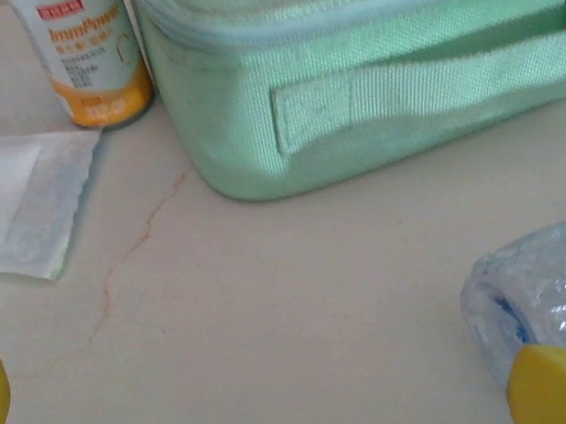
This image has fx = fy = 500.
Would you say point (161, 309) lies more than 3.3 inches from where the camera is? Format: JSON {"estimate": true}
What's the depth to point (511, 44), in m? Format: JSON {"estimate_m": 0.193}
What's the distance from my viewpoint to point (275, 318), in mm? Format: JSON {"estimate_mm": 191}
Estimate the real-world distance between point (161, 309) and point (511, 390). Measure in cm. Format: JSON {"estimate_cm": 13.5}
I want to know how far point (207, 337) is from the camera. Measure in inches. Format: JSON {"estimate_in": 7.4}
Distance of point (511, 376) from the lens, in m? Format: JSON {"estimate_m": 0.098}
